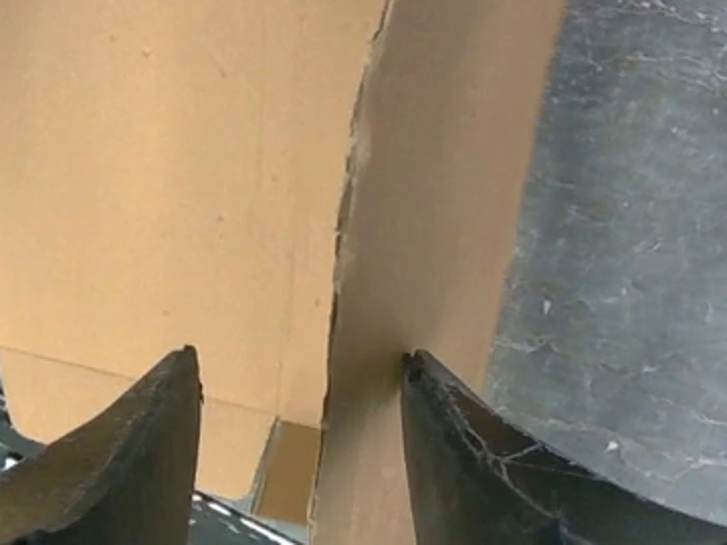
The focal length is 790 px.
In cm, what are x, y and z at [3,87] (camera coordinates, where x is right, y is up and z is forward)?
(-18.0, 9.2, 38.2)

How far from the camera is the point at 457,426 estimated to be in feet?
0.344

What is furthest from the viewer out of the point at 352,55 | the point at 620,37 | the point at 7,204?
the point at 7,204

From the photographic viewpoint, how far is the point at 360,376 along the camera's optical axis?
0.509ft

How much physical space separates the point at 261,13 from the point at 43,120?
0.130 m

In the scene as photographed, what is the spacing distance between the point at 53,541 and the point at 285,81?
0.303 meters

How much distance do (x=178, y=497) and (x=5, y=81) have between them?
1.074ft

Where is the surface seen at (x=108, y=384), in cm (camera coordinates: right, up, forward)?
(-14.7, -6.4, 44.4)

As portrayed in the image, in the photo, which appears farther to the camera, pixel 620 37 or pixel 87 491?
pixel 620 37

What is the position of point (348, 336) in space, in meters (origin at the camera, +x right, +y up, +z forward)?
(-0.003, -0.012, 0.148)

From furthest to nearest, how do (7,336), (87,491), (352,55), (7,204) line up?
(7,336)
(7,204)
(352,55)
(87,491)

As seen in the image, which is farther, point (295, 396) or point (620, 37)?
point (295, 396)

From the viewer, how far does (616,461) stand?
38.7 centimetres

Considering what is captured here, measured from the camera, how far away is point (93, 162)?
1.273ft

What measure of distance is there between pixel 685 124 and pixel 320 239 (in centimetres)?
16.3

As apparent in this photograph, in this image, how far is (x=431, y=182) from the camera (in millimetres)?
158

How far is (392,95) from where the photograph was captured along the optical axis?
0.141 meters

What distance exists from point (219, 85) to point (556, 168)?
0.502 feet

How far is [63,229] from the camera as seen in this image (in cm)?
40.8

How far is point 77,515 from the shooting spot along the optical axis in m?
0.072

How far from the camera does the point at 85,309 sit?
0.426 metres

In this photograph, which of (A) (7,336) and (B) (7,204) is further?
(A) (7,336)

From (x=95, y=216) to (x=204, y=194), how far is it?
2.58 inches
